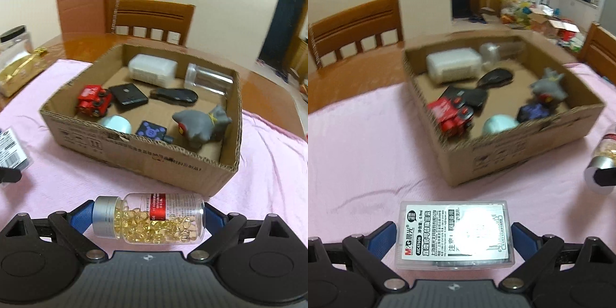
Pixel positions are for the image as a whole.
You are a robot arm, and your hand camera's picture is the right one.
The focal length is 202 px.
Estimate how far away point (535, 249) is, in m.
0.103
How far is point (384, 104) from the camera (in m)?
0.318
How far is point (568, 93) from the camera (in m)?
0.283
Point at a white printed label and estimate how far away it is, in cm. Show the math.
Position in the image: (455, 234)
Opposite edges: (403, 232), (506, 232)
Size in the image = 506 - 403 = 103 px
Actual size: about 7.5 cm
Depth = focal length * actual size / size in the image = 202 * 7.5 / 103 = 14.7 cm
